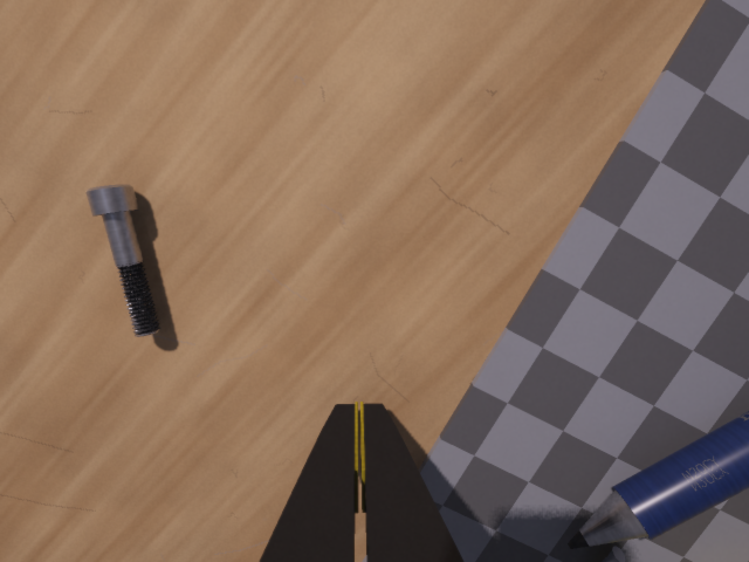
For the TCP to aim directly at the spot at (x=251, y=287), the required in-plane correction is 35 mm left and 44 mm up.
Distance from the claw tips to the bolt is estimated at 90 mm.
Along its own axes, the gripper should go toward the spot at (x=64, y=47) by 86 mm left and 116 mm up.
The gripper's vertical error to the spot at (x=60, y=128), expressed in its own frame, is 93 mm up.
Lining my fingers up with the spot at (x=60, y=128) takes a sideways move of 90 mm left.
